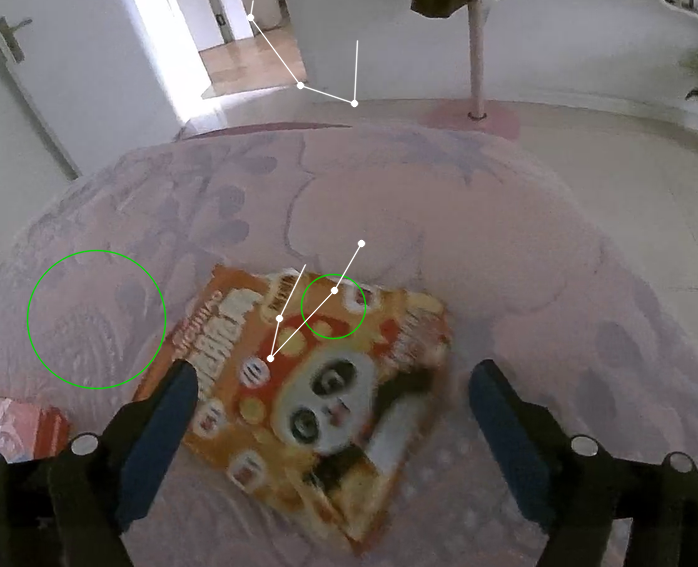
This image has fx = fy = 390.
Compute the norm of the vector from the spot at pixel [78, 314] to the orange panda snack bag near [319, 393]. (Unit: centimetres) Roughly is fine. Approx. 15 cm.
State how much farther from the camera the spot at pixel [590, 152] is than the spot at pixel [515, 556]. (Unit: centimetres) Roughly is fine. Approx. 106 cm.
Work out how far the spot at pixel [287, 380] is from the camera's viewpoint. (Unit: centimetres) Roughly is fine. Approx. 13 cm.
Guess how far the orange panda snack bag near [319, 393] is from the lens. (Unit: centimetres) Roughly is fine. Approx. 13 cm.
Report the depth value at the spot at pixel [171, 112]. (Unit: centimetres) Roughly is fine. Approx. 168 cm.
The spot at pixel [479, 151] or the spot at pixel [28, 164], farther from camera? The spot at pixel [28, 164].
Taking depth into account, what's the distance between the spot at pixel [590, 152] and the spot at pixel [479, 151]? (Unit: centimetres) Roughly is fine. Approx. 133 cm.
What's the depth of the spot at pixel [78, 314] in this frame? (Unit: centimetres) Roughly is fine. Approx. 18 cm.
